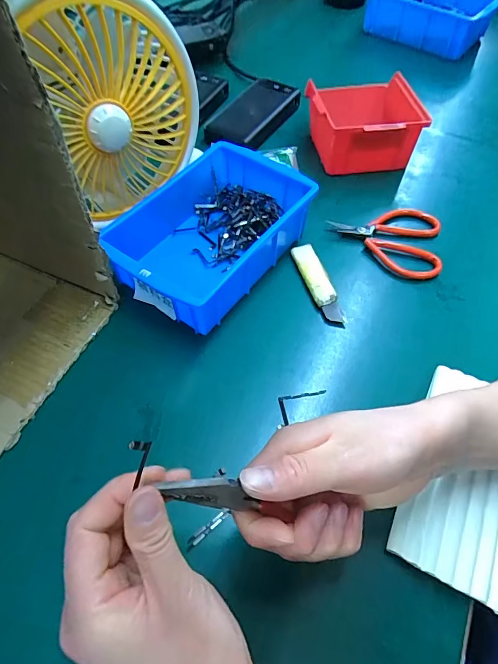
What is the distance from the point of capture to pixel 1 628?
0.283m

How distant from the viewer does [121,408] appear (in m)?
0.357

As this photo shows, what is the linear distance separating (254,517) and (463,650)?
18.4cm

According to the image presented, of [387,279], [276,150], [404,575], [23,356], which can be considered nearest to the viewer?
[404,575]

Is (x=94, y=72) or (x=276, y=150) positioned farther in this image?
(x=276, y=150)

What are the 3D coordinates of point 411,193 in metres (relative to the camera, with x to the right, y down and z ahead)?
(0.205, -0.176, 0.517)

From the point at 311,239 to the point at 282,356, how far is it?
154 mm

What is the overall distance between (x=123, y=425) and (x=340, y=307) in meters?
0.233

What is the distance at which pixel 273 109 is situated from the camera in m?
0.568

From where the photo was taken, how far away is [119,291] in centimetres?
40.9

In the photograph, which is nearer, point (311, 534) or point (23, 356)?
point (311, 534)

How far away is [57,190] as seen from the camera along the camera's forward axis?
30.3 cm

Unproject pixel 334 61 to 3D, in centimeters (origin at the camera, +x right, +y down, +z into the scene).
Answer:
(15.8, -49.7, 74.8)

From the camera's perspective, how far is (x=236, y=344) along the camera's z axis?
0.393 metres

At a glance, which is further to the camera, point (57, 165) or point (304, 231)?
point (304, 231)

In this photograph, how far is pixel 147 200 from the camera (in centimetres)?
41.0

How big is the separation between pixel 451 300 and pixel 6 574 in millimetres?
458

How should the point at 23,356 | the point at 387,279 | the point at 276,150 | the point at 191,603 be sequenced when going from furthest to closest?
the point at 276,150 > the point at 387,279 > the point at 23,356 > the point at 191,603

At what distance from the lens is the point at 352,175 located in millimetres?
532

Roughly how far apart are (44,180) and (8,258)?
181 mm

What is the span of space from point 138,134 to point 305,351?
0.273 m

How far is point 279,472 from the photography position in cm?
20.5

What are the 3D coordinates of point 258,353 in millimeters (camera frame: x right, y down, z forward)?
(9, 20, 388)
